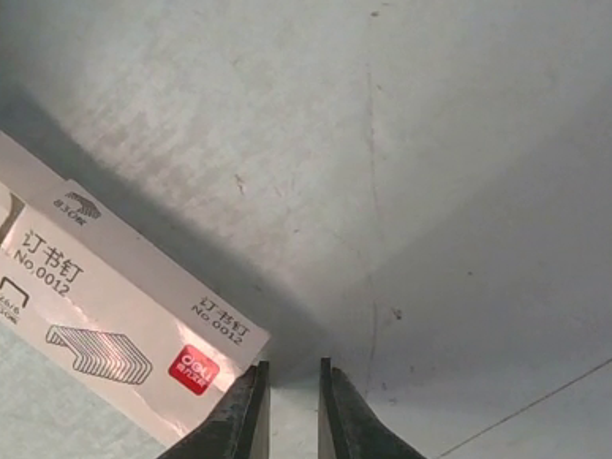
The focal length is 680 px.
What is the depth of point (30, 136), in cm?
14.4
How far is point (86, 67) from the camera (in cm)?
13.5
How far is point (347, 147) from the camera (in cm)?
13.0
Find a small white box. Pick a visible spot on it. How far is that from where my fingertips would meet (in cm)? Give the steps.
Where the fingertips would meet: at (291, 378), depth ≈ 14.9 cm
Small white box: at (67, 273), depth ≈ 13.5 cm
Ahead = object depth − fingertip depth = 13.5 − 14.9 = -1.4 cm
Right of the fingertips ≈ -4.4 cm
Down from the fingertips ≈ -2.2 cm
Total distance = √(ahead² + right² + down²) = √((-1.4)² + (-4.4)² + (-2.2)²) = 5.1 cm
